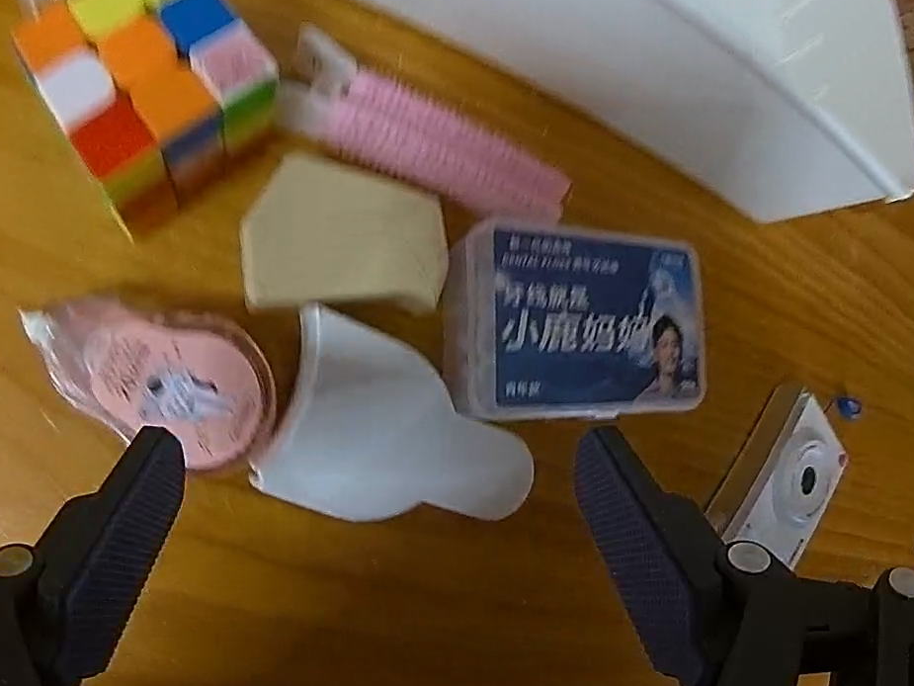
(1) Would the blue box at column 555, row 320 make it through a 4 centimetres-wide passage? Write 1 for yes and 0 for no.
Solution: 0
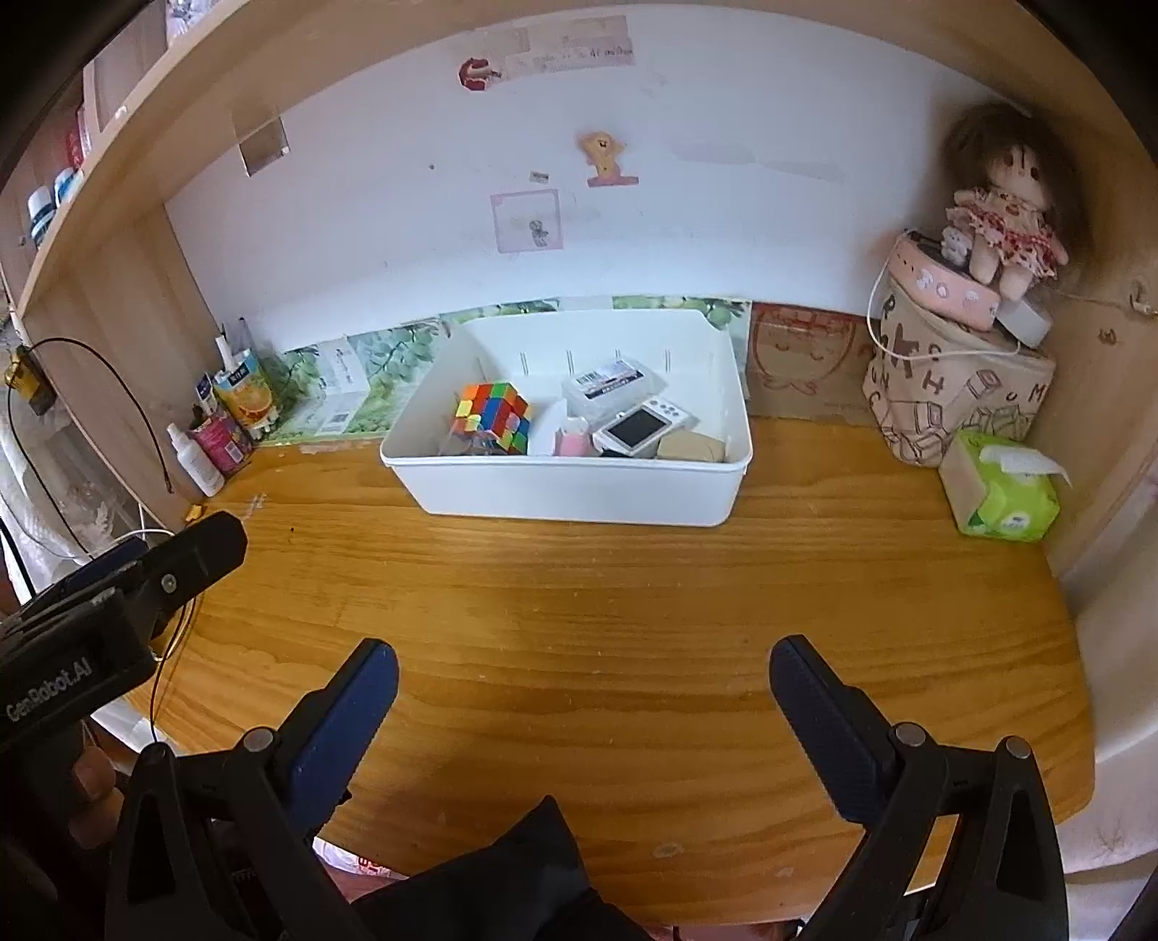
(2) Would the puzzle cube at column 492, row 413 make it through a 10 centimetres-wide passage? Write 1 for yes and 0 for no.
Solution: 1
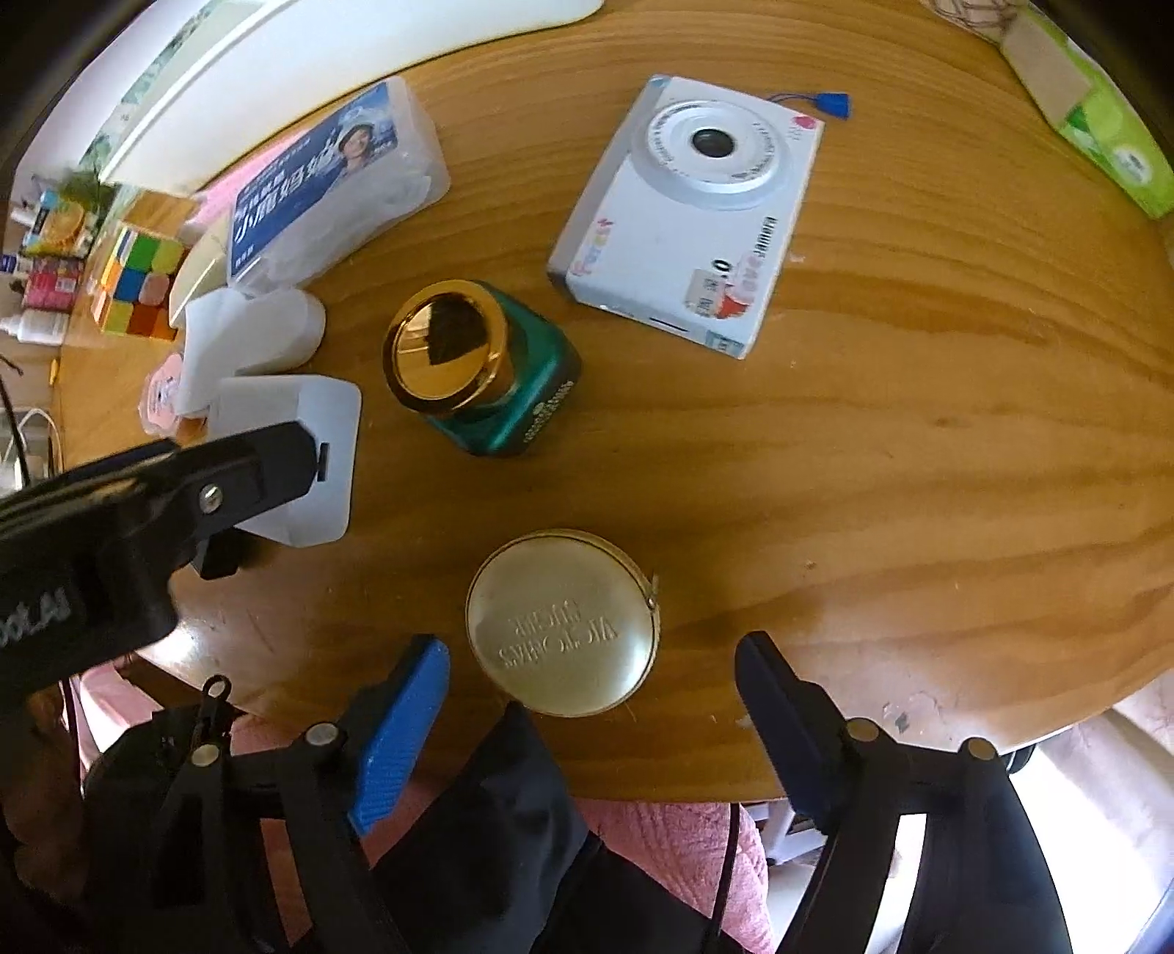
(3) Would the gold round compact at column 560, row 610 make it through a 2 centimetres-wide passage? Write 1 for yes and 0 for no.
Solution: 0
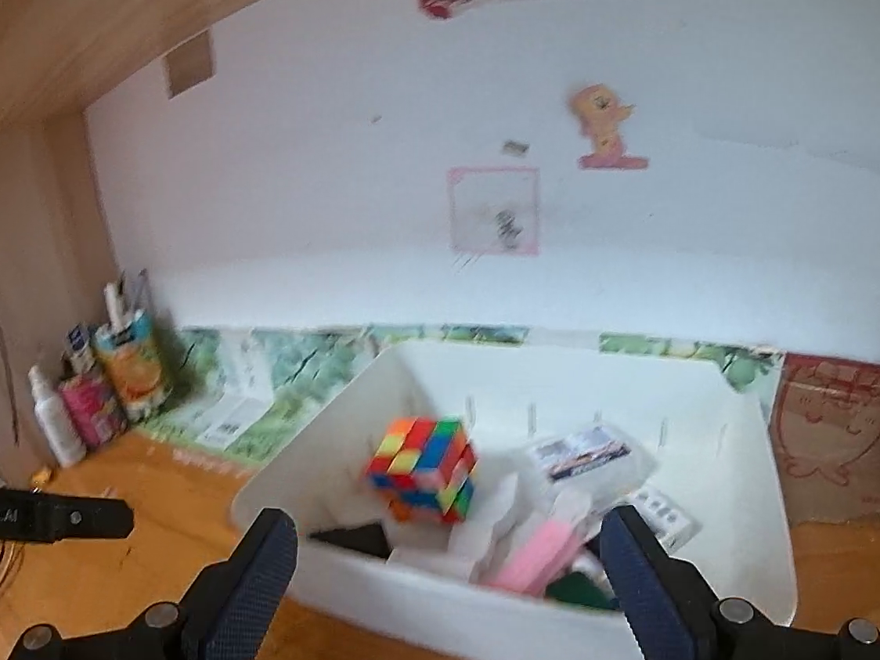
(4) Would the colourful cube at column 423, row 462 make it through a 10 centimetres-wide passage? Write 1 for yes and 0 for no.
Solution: 1
